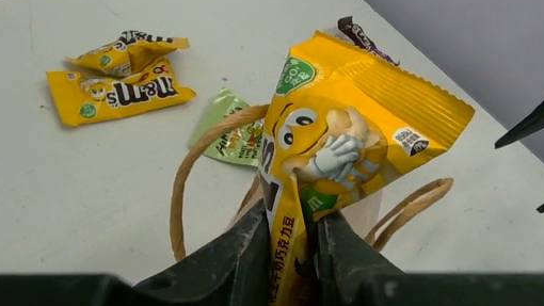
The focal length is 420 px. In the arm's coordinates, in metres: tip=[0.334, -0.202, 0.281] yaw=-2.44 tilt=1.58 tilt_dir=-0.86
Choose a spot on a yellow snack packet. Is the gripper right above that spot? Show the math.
Yellow snack packet: pixel (340, 141)
Spot straight below the gripper: (296, 207)
Offset right in the picture ≈ -0.001 m
Offset up in the picture ≈ -0.002 m
Picture right, in the arm's axes = (cos(yaw), sin(yaw)) = (cos(-2.44), sin(-2.44)) = (-0.764, -0.645)
Picture up, in the arm's axes = (-sin(yaw), cos(yaw)) = (0.645, -0.764)
Move = offset right × picture right + offset up × picture up = -0.001 × (-0.764, -0.645) + (-0.002) × (0.645, -0.764) = (-0.001, 0.002) m
Target = tip + move = (0.334, -0.202) + (-0.001, 0.002) = (0.333, -0.200) m
Distance to move = √((-0.001)² + 0.002²) = 0.002 m
Lined up (within 0.02 m)? 0.002 < 0.02, so yes
